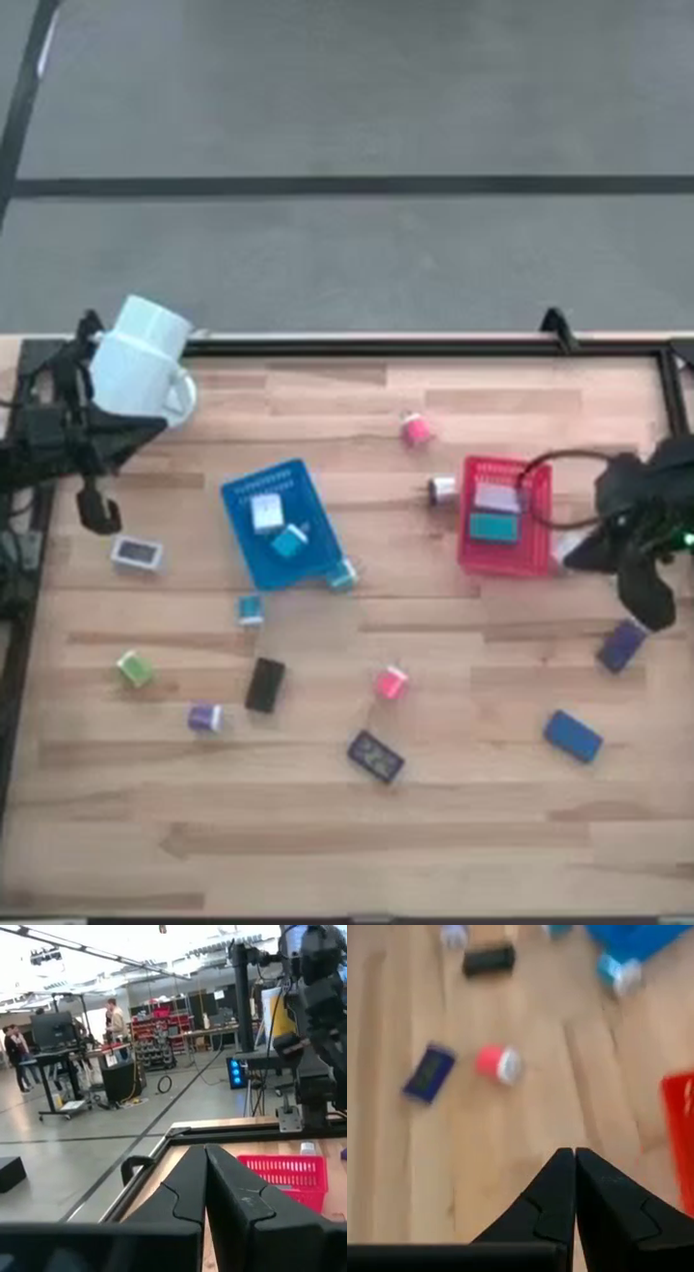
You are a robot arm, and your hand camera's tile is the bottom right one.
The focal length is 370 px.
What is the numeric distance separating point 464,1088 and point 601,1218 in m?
0.332

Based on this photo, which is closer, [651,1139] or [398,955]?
[651,1139]

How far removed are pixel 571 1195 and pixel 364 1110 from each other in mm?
405

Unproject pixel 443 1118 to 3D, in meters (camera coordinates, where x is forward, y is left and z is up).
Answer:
(0.391, 0.079, -0.020)

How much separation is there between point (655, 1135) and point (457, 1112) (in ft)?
0.643

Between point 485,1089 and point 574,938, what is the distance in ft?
0.660

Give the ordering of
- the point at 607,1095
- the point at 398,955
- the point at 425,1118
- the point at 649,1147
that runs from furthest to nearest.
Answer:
the point at 398,955 → the point at 425,1118 → the point at 607,1095 → the point at 649,1147

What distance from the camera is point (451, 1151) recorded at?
1.219 ft

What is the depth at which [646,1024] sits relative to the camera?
347 millimetres

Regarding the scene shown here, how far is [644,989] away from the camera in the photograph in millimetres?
363

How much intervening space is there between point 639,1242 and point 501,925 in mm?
484

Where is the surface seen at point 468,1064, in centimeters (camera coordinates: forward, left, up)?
(40.6, 5.5, 3.6)

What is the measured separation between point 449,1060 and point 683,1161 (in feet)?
0.867

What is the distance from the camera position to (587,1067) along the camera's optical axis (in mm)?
353

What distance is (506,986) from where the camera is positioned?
0.431 meters

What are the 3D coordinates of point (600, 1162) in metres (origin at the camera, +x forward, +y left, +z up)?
(0.093, -0.020, -0.016)

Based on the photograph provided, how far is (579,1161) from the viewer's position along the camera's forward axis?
93mm

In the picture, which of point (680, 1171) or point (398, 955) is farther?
point (398, 955)

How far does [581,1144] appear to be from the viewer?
32.6 cm

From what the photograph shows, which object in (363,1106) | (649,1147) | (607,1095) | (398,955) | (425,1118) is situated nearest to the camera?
(649,1147)

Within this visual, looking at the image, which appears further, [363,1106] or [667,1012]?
[363,1106]

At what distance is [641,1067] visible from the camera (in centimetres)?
33.3

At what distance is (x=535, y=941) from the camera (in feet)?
1.452
